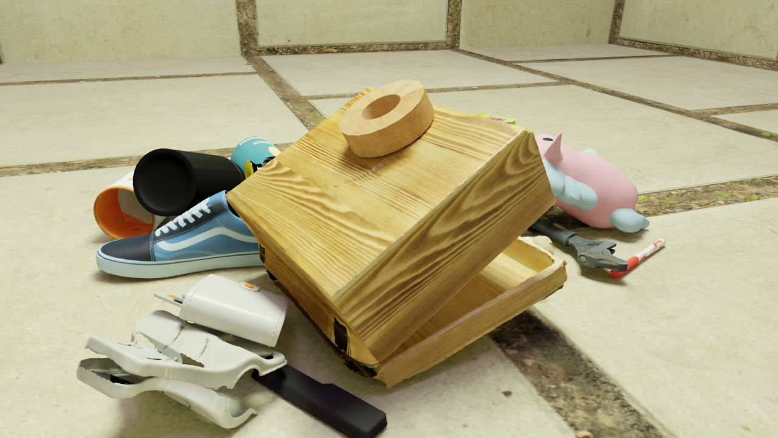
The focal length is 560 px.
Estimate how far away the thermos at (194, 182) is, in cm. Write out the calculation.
Opposite edges: (139, 203), (230, 159)
Physical size across the view ≈ 14.4 cm
Apparent size = sqrt((230 - 139)^2 + (203 - 159)^2) = 101 px
Distance = focal length * physical size / apparent size = 560 * 14.4 / 101 = 79.8 cm
